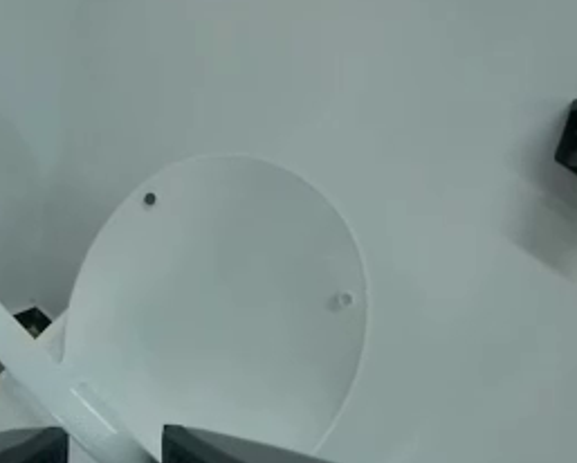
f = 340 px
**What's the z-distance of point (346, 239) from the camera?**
About 36.8 cm.

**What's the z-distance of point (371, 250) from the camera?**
About 64.4 cm.

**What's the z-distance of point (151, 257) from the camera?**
About 40.3 cm.

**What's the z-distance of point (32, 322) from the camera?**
About 87.8 cm.

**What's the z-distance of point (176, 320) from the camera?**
About 40.0 cm.

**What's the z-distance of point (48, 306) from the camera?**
About 87.1 cm.

